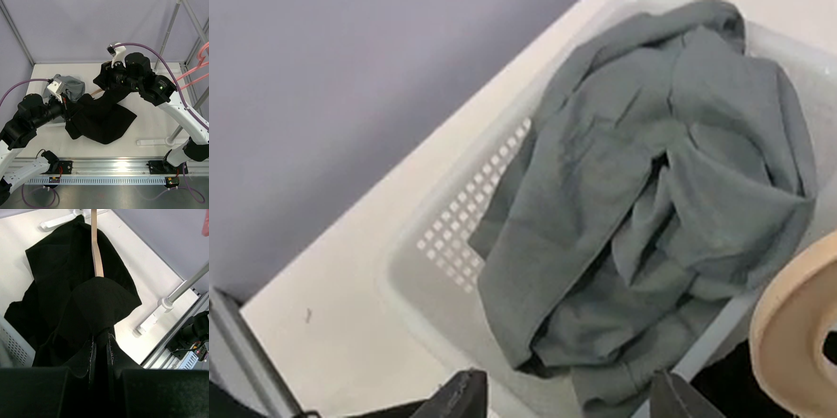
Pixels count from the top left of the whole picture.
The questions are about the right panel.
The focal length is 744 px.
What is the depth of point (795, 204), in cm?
41.1
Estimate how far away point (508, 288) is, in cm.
54.2
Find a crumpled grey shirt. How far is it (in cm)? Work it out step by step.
Location: (652, 203)
Edge pixels: (499, 341), (772, 61)
Size in pixels = √((772 - 499)² + (341 - 61)²) = 391 px
Physical size ≈ 27.7 cm
Distance = focal length × physical size / size in pixels = 744 × 27.7 / 391 = 52.7 cm
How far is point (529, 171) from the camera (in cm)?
51.9
